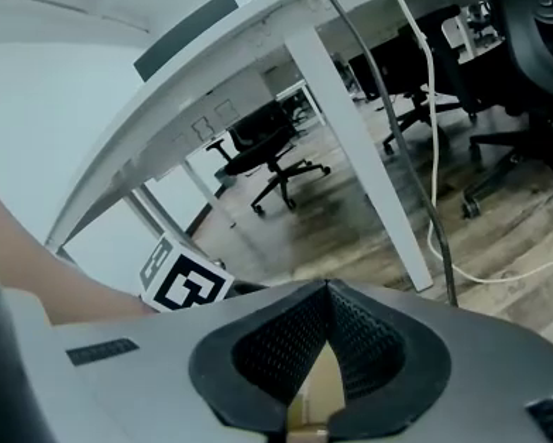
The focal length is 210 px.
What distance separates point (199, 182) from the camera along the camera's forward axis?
169.8 cm

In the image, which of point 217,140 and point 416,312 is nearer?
point 416,312

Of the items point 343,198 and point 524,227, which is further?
point 343,198

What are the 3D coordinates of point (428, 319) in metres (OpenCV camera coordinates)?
(0.052, 0.039, 0.065)

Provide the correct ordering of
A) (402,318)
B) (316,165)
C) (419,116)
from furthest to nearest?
(316,165) > (419,116) > (402,318)

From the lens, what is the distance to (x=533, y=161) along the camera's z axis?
1.340 ft

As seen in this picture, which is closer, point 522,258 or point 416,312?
point 416,312

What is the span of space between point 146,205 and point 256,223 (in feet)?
2.434

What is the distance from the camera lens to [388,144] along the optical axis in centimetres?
114.4

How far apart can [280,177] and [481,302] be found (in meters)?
1.443

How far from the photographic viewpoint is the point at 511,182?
45.8 centimetres

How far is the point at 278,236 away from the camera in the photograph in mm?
1293

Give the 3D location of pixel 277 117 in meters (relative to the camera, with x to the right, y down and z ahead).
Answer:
(-0.023, -0.825, 1.600)

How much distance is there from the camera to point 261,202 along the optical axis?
6.289 feet

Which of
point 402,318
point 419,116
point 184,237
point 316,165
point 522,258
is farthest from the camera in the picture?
point 316,165

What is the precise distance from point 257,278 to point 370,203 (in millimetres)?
673

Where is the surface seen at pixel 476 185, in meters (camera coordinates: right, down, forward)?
(0.634, -0.087, 0.487)

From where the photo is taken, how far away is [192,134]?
73.9 centimetres

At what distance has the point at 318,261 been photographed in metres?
0.919

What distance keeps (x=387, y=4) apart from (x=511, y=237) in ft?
2.262

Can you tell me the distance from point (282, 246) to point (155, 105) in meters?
0.952

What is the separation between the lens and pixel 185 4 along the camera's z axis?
90.88 inches

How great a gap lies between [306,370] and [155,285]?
0.513 ft
